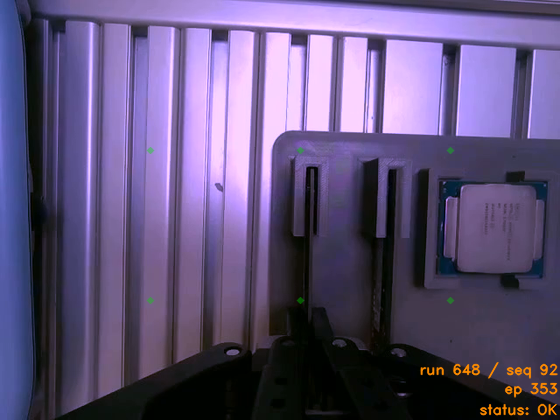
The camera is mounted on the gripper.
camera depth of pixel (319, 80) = 18 centimeters
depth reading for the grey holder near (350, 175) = 17 centimeters
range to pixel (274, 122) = 18 centimeters
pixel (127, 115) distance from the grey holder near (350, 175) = 12 centimeters
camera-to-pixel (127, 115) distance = 17 centimeters
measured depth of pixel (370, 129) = 18 centimeters
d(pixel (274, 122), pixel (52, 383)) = 18 centimeters
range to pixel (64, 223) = 17 centimeters
